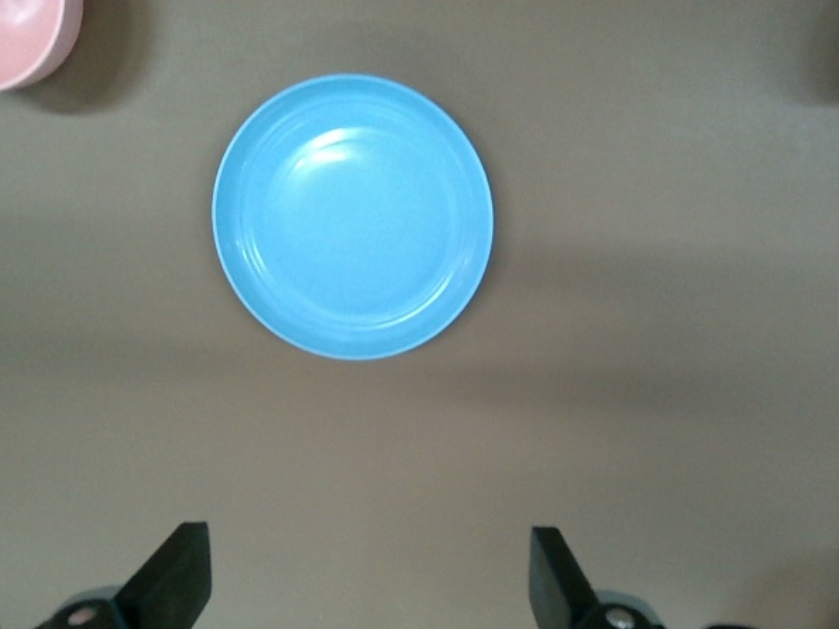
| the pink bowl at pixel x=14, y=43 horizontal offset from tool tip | Left: 25.0 centimeters |
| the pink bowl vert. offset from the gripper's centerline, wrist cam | Up: 23.3 centimeters |
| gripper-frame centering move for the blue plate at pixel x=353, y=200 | Left: 2.9 centimeters, up: 13.4 centimeters |
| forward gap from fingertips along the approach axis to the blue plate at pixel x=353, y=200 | 25.2 centimeters |
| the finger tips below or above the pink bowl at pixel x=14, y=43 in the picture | Below |
